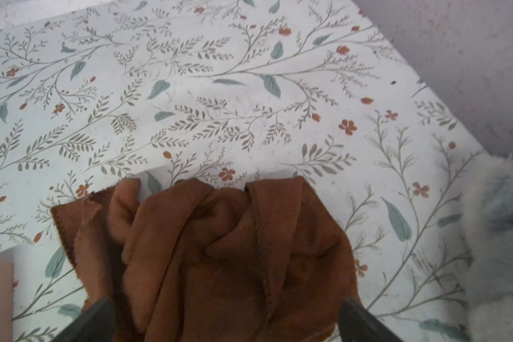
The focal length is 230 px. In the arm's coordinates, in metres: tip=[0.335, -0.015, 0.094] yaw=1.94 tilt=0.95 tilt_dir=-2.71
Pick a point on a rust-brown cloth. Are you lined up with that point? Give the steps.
Rust-brown cloth: at (230, 273)
Going straight down, the gripper lands at: (235, 312)
Gap right in the image ≈ -0.002 m
Gap up in the image ≈ 0.021 m
Image right, in the arm's axes = (cos(yaw), sin(yaw)) = (cos(1.94), sin(1.94)) = (-0.361, 0.933)
Image up, in the arm's axes = (-sin(yaw), cos(yaw)) = (-0.933, -0.361)
Move = gap right × image right + gap up × image up = -0.002 × (-0.361, 0.933) + 0.021 × (-0.933, -0.361) = (-0.019, -0.009) m
New position = tip + move = (0.335, -0.015) + (-0.019, -0.009) = (0.316, -0.024) m
Length of the move = √((-0.019)² + (-0.009)²) = 0.021 m
Lined up (within 0.02 m)? 0.021 ≥ 0.02, so no
